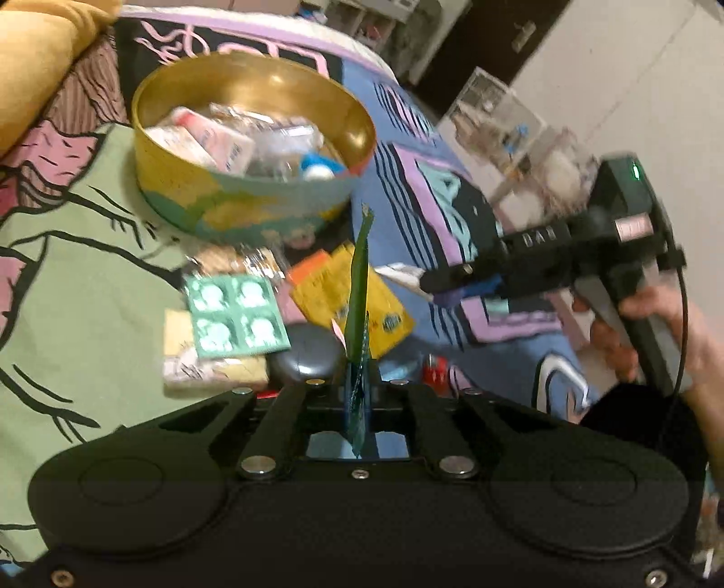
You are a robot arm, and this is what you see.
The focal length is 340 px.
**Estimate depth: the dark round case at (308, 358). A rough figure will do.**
About 23 centimetres

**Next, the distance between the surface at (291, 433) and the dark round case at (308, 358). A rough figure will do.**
About 16 centimetres

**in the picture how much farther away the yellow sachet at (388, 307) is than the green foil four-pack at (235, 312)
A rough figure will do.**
About 4 centimetres

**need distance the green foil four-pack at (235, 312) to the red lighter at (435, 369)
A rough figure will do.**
About 18 centimetres

